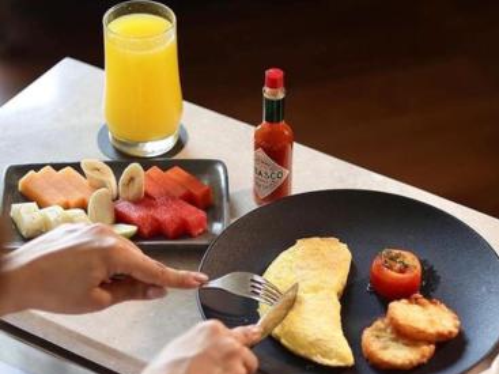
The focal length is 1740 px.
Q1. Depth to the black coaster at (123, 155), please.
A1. 177.3 cm

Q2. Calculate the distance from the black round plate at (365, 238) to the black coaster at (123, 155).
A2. 28.9 cm

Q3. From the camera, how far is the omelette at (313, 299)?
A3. 154.9 cm

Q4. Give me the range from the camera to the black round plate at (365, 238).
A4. 164.5 cm

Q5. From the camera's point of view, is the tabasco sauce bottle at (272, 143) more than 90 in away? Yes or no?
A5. No

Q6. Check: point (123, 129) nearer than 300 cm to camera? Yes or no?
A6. Yes

